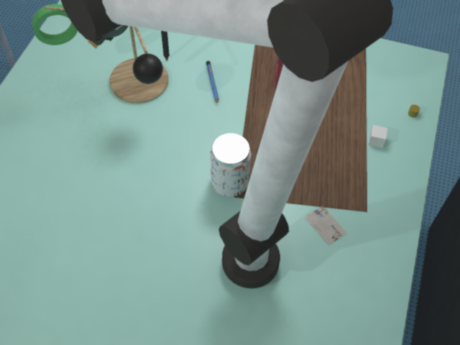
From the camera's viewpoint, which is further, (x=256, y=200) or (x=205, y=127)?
(x=205, y=127)

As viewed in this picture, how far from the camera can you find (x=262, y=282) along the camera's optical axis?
50.86 inches

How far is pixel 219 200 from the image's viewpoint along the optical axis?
4.690 ft

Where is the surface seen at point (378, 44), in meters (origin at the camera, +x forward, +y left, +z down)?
(1.719, -0.412, -0.356)

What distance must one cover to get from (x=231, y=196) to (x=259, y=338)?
33.6cm

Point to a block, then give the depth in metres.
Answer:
(377, 136), 1.496 metres

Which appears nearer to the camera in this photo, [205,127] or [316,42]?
[316,42]

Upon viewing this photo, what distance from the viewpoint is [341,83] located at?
1636 mm

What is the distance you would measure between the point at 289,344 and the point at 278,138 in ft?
1.816

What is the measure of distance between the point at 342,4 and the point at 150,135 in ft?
3.088

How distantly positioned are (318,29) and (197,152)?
2.937ft

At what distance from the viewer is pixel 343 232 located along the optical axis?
138.7 centimetres

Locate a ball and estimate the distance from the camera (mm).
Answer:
(147, 68), 1367 mm

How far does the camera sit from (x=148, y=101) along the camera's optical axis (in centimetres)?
158.5

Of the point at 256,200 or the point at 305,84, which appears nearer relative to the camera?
the point at 305,84

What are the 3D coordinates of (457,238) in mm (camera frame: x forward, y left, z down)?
(1912, -702, 203)

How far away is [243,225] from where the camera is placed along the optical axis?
1.150 m

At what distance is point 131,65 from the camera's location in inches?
64.56

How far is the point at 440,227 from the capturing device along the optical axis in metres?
2.206
